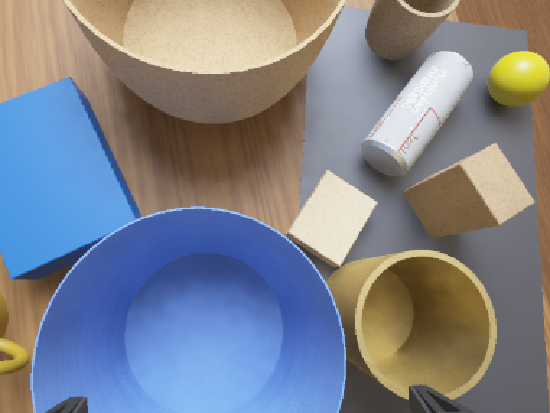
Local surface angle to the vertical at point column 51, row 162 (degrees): 90
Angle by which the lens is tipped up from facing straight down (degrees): 13
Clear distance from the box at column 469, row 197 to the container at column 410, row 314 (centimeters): 5
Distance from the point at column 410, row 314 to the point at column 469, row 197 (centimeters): 14
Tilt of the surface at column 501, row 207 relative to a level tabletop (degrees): 0
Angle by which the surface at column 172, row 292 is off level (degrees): 0
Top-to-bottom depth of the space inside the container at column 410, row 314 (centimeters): 11
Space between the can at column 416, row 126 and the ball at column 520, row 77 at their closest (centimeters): 3
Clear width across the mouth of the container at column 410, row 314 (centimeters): 9
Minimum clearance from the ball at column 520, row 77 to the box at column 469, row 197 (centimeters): 11
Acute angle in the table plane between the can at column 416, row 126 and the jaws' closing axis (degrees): 50
